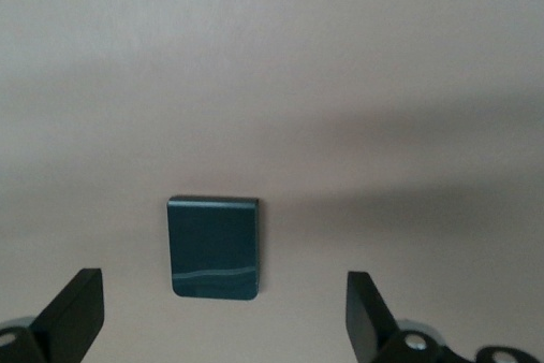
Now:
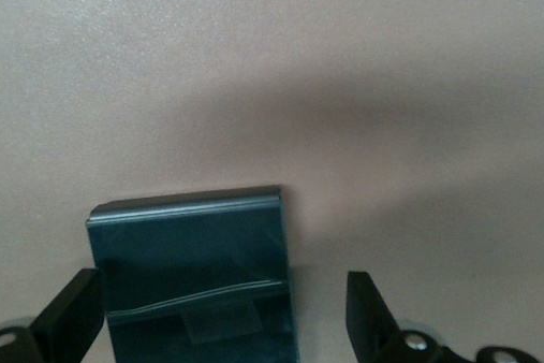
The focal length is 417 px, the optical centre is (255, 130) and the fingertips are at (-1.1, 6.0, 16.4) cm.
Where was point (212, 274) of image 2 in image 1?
[219, 255]
